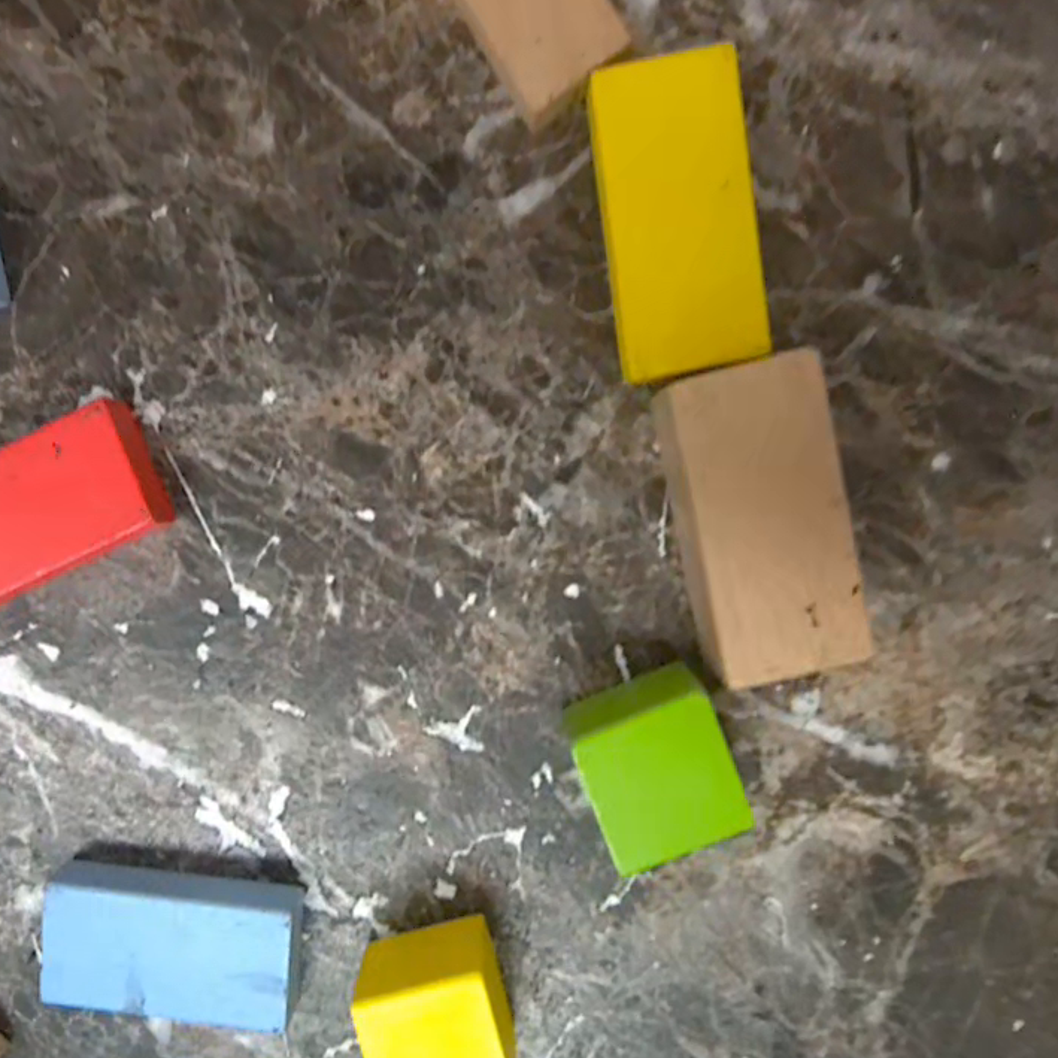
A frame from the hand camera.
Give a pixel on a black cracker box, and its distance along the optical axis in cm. I don't see any black cracker box in this image.
